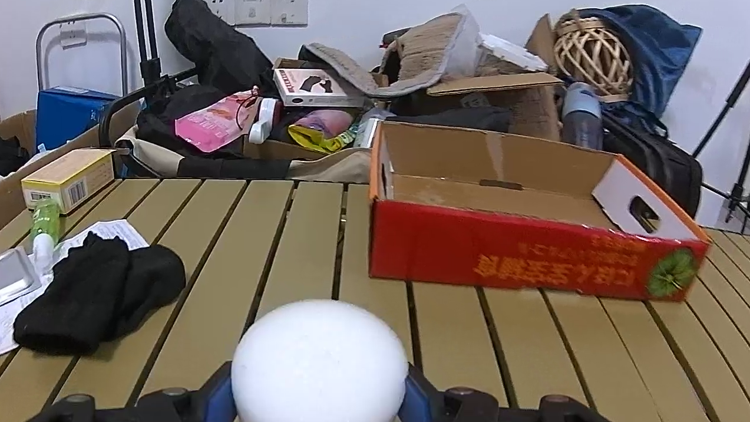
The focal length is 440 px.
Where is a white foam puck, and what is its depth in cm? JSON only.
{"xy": [319, 403], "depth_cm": 11.9}
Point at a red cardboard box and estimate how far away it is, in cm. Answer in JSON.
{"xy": [529, 256], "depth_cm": 32.7}
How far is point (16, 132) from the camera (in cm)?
99.9
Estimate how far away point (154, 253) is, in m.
0.34
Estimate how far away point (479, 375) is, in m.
0.27
